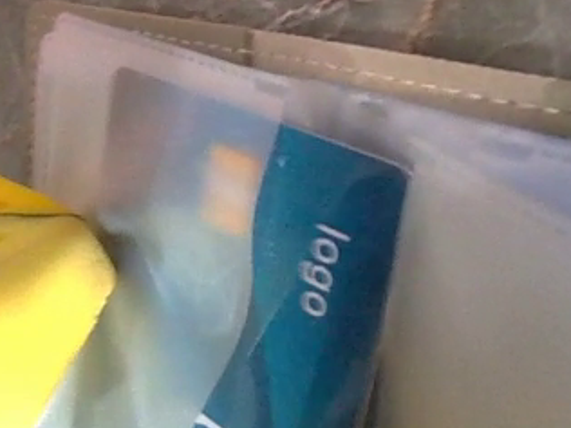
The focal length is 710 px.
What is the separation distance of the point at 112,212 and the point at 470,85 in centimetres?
6.9

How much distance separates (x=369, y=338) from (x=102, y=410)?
7.3cm

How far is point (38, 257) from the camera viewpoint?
98 millimetres

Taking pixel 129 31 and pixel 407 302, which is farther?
pixel 129 31

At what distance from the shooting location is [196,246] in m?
0.10

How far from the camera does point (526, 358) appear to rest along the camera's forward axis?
71mm

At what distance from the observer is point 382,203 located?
79mm

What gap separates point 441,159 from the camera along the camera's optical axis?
77 mm

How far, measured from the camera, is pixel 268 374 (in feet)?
0.30

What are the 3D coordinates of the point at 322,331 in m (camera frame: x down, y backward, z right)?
(0.014, -0.085, 0.005)

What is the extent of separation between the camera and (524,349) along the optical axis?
7.1 centimetres

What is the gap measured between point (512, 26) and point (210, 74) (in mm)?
45

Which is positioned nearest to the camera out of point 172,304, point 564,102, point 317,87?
point 564,102

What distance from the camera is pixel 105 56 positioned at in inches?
4.79

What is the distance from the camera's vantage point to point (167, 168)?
109 millimetres

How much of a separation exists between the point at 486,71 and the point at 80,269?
6.3cm

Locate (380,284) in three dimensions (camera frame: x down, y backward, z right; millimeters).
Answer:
(8, -81, 11)

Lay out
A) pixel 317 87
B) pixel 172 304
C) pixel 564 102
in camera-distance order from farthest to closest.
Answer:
1. pixel 172 304
2. pixel 317 87
3. pixel 564 102

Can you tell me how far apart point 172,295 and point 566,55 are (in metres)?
0.07

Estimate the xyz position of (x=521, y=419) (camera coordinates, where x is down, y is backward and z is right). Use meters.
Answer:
(0.021, -0.072, 0.025)

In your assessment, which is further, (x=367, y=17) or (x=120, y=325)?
(x=120, y=325)

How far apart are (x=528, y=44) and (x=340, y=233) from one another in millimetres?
29

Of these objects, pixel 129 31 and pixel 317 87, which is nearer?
pixel 317 87
